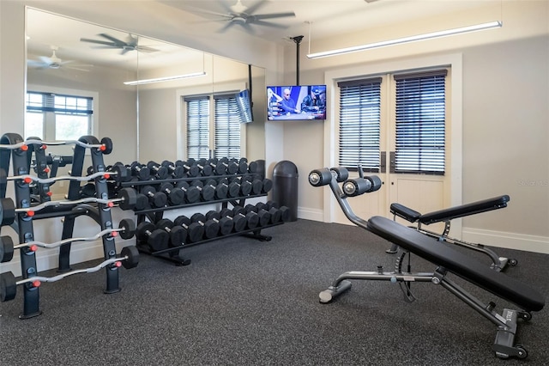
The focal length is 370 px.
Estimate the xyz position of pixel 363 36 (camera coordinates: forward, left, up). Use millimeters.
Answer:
(5320, -1282, 2113)

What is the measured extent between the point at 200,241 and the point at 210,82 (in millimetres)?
2352

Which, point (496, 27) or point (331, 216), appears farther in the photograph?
point (331, 216)

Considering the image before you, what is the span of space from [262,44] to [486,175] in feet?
12.3

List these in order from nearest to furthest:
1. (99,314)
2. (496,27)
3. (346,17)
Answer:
(99,314), (496,27), (346,17)

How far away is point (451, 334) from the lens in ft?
7.34

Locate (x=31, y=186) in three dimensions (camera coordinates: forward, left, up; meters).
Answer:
(3.25, 2.14, -0.03)

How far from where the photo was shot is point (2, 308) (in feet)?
8.50

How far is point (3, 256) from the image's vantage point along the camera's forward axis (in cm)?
228

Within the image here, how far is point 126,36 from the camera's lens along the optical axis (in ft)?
13.2

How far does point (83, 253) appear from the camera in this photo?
3756 millimetres

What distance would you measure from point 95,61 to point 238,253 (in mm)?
2498

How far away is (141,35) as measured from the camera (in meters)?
4.17

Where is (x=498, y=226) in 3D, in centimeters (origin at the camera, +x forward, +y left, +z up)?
(439, -268, -52)

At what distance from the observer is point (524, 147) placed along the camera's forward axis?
4195 mm

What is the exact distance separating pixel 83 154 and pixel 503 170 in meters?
4.45

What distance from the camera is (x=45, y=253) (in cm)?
345

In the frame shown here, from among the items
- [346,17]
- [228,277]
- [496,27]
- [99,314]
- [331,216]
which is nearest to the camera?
[99,314]

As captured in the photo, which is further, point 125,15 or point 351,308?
point 125,15

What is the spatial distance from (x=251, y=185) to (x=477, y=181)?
277cm

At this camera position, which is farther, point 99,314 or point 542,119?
point 542,119

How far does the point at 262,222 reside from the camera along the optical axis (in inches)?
177

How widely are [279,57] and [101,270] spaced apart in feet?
14.1
